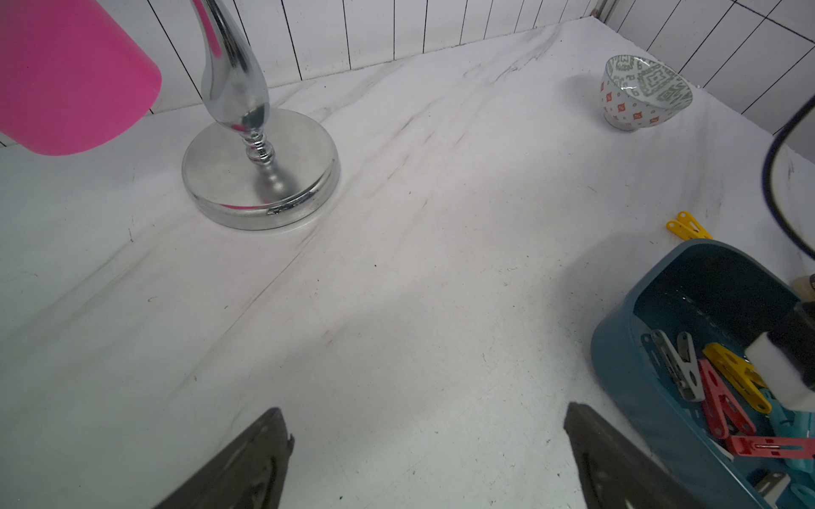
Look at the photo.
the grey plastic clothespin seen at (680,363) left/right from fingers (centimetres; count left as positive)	-22.8
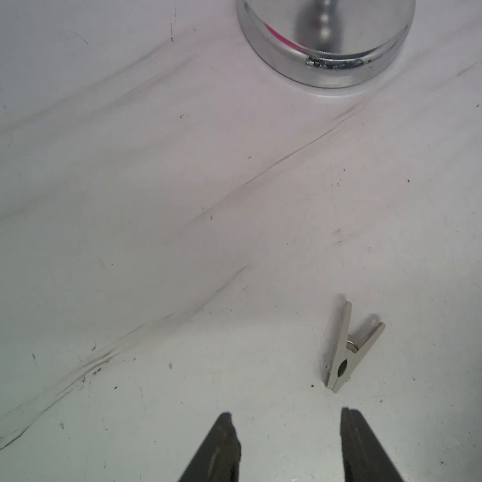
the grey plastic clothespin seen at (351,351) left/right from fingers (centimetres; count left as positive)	-4.8
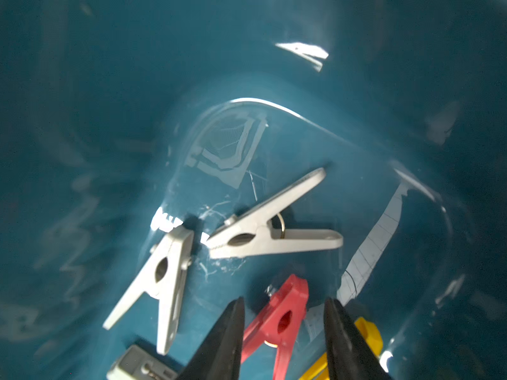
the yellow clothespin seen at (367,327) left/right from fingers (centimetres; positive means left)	-3.7
